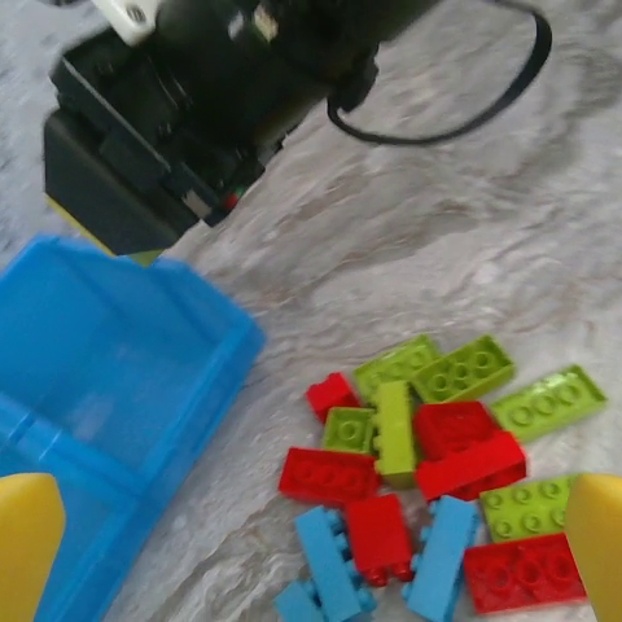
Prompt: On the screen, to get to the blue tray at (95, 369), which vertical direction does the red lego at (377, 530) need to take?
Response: up

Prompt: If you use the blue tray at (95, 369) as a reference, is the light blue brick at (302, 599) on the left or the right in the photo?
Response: right

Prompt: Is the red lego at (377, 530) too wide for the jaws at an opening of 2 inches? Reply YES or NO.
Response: NO

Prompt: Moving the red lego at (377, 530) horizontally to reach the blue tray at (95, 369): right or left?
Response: left

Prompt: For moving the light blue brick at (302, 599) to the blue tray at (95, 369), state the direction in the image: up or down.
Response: up

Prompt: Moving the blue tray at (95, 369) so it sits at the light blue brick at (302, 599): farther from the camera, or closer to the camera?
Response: closer

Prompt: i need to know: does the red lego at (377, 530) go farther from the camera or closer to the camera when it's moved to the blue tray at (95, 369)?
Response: farther

